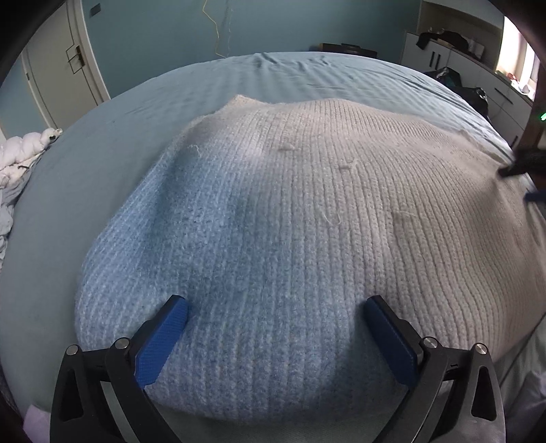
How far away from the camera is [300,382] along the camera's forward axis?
0.077 metres

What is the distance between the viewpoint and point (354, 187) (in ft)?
0.415

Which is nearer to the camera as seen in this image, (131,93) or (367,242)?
(367,242)

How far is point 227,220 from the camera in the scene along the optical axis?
4.62 inches

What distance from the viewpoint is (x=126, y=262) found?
0.105m

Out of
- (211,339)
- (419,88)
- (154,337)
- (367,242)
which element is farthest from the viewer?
(419,88)

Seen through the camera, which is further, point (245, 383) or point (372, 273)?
point (372, 273)

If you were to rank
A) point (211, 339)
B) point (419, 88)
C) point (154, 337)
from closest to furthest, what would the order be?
point (154, 337), point (211, 339), point (419, 88)

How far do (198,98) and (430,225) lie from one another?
40.8 centimetres

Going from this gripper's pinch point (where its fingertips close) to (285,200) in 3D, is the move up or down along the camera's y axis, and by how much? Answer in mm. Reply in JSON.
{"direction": "up", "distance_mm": 56}

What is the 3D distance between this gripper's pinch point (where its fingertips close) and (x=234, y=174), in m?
0.080

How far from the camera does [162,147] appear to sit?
25.4cm

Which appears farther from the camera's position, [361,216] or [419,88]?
[419,88]

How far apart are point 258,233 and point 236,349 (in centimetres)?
6.1

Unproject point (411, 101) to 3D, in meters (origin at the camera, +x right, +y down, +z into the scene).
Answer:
(0.300, -0.302, 0.327)

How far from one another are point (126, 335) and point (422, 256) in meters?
0.171

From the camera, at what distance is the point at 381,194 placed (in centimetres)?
12.5

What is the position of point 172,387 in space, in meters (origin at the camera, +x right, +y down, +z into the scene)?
(-0.052, 0.075, 0.074)

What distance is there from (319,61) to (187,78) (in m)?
0.369

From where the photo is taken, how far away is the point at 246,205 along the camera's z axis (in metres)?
0.121

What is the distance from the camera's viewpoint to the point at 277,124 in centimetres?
16.7

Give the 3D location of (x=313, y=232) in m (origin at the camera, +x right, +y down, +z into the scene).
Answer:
(0.020, -0.002, 0.112)

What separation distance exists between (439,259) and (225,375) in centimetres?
13.2

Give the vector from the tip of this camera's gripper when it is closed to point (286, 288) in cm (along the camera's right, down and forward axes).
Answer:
(0.5, -1.0, -3.0)

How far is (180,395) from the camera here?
73 mm

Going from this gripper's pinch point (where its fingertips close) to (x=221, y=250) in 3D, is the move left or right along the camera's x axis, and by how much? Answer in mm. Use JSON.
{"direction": "left", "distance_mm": 30}

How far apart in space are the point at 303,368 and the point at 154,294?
87 millimetres
